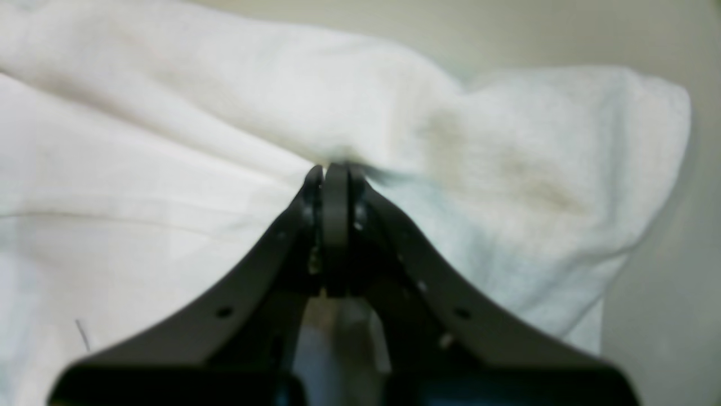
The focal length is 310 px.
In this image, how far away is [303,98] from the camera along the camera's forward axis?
128 millimetres

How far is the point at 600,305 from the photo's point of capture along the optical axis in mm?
129

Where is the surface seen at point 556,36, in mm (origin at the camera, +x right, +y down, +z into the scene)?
(88, -75, 139)

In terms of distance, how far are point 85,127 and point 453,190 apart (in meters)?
0.150

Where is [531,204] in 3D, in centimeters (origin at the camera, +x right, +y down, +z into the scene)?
(6.9, 0.0, 12.5)

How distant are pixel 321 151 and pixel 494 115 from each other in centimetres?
7.0

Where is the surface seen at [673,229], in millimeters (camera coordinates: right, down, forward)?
(140, 12, 137)

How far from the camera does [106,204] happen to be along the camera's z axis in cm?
12.1

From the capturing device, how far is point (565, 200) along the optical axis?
0.402ft

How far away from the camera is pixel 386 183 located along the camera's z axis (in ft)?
0.410

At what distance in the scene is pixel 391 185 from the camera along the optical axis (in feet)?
0.410

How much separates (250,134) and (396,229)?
7.7 cm

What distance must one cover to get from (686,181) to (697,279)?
0.044 meters

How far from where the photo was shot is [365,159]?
12.3cm

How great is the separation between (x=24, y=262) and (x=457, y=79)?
0.629 feet

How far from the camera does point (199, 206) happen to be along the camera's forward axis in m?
0.124

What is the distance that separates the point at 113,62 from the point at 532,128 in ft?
0.560

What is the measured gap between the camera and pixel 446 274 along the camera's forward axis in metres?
0.069
